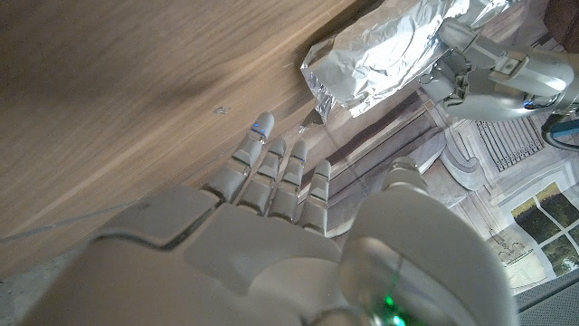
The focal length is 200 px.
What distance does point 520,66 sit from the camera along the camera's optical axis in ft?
0.607

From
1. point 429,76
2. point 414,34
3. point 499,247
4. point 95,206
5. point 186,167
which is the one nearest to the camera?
point 414,34

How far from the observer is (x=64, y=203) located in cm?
22.3

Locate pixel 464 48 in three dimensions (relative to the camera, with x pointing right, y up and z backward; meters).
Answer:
(0.167, 0.110, -0.196)

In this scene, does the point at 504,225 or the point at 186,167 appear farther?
the point at 504,225

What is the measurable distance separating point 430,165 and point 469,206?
0.196 meters

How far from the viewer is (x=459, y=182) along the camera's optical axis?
2.219 ft

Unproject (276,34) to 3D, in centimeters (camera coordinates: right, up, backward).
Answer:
(-1.4, 10.6, -17.1)

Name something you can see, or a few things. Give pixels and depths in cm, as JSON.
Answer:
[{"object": "foil", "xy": [380, 50], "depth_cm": 19.1}]

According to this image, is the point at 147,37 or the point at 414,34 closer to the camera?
the point at 147,37

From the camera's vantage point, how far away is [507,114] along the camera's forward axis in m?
0.232

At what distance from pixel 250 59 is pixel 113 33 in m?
0.103

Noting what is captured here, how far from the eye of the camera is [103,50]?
0.099 m

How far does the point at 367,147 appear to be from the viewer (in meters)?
0.685

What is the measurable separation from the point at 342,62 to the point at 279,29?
67 mm

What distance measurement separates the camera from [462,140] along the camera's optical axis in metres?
0.650

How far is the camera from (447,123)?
0.643 meters

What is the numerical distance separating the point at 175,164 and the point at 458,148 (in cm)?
80.3
